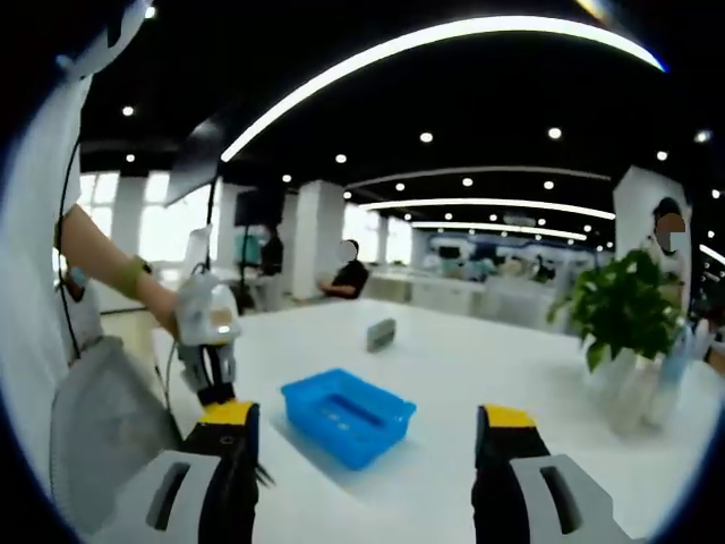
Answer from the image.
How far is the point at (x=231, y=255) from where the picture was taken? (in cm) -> 395.5 centimeters
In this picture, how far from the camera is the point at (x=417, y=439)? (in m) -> 0.300 meters
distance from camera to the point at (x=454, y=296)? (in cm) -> 263.9 centimeters
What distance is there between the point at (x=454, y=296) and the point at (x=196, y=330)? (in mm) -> 2715 millimeters
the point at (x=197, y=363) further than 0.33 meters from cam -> no
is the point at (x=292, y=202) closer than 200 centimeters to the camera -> no
